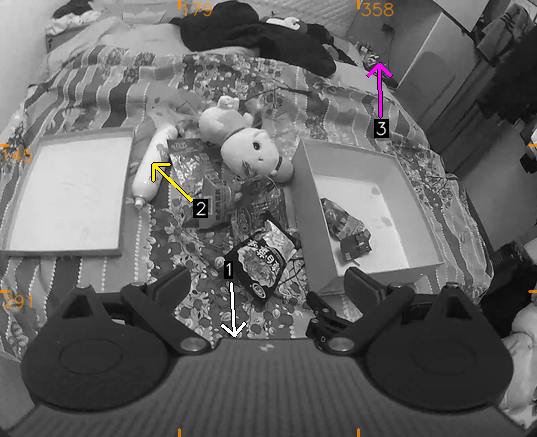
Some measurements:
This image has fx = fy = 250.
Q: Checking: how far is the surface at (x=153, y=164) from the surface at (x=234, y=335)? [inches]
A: 15.0 inches
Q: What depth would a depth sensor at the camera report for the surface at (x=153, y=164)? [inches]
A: 19.6 inches
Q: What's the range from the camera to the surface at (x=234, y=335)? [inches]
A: 15.5 inches
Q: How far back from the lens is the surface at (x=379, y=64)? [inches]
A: 68.4 inches
